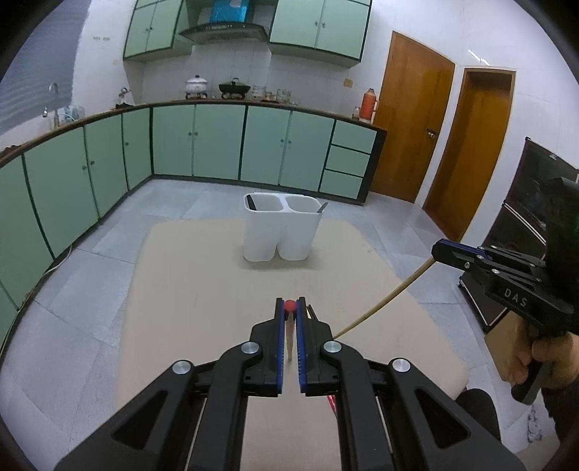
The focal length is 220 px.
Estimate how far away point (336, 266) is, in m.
0.482
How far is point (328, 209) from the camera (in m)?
1.876
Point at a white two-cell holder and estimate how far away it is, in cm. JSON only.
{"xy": [264, 224], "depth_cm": 39.4}
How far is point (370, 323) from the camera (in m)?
0.370
